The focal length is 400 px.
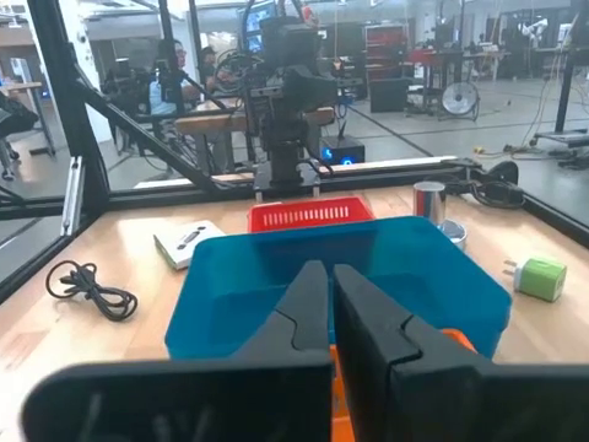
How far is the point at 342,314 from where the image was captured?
0.09 m

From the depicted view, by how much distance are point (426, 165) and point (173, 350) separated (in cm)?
67.1

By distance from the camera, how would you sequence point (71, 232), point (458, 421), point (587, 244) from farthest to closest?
point (71, 232) → point (587, 244) → point (458, 421)

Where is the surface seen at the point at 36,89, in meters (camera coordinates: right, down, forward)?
(-2.897, -1.480, 4.499)

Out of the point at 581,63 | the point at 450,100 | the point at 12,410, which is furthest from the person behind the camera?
the point at 450,100

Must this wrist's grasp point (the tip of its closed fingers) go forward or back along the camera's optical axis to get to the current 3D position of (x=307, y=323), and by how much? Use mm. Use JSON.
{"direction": "back", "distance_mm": 40}

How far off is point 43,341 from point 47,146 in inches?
205.20

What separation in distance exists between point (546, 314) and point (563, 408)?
1.316ft

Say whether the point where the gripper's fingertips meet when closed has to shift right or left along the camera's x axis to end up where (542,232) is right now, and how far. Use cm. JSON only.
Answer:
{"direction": "right", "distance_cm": 32.0}

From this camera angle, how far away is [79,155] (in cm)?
71.7

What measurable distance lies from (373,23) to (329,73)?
13.133 feet

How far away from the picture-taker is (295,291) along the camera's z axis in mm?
83

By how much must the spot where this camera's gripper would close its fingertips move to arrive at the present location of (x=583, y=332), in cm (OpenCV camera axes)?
(24.2, 8.0, 23.4)

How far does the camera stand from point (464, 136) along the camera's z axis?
3999mm

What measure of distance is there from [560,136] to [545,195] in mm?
1061

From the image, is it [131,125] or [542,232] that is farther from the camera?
[131,125]

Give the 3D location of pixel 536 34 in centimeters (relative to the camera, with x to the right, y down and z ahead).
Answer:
(241.7, -185.4, 387.6)

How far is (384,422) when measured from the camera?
66 millimetres

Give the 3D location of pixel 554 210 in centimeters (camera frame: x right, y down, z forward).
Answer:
(36.6, -1.5, 54.9)

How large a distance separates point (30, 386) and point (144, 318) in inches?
4.37

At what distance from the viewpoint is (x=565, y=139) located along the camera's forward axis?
361.0 cm

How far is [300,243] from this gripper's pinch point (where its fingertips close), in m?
0.33

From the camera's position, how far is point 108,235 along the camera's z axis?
648 mm

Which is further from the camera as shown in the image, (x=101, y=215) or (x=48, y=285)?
(x=101, y=215)

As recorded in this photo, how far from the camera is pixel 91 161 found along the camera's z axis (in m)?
0.72

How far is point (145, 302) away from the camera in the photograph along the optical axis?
450 mm
